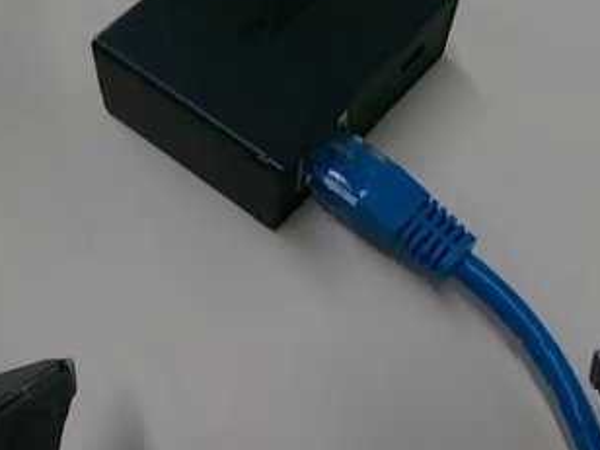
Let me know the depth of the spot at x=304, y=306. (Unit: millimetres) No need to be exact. 130 mm
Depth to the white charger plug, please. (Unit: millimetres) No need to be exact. Not in frame
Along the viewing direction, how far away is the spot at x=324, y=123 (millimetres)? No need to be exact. 130 mm
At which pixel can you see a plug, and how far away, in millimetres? x=380, y=201, 129 mm
